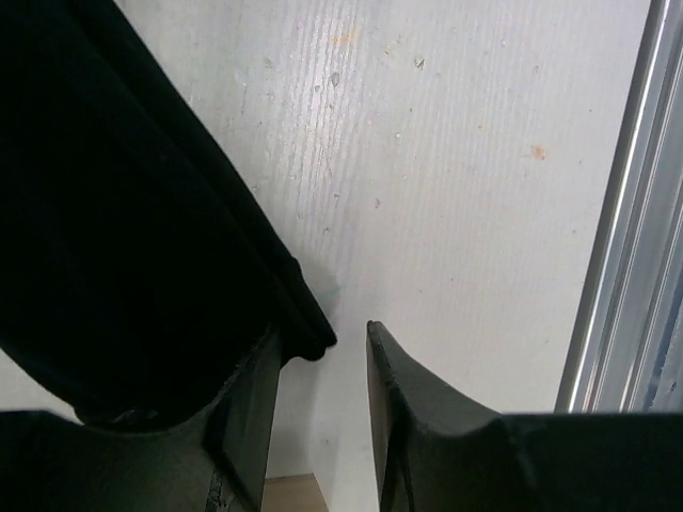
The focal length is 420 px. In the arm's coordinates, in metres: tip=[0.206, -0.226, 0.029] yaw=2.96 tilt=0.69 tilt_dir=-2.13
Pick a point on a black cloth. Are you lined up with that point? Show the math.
Black cloth: pixel (145, 267)
Where the gripper would land, going straight down: (313, 311)
Gap right in the image: about -0.059 m
Gap up in the image: about 0.022 m
Image right, in the arm's axes = (cos(yaw), sin(yaw)) = (cos(2.96), sin(2.96)) = (-0.984, 0.181)
Image up, in the arm's axes = (-sin(yaw), cos(yaw)) = (-0.181, -0.984)
Move = gap right * image right + gap up * image up = -0.059 * (-0.984, 0.181) + 0.022 * (-0.181, -0.984) = (0.054, -0.032) m
New position = tip + move = (0.206, -0.226) + (0.054, -0.032) = (0.260, -0.258) m
Distance to move = sqrt(0.054^2 + (-0.032)^2) = 0.063 m
Lined up (within 0.02 m)? 0.063 >= 0.02, so no
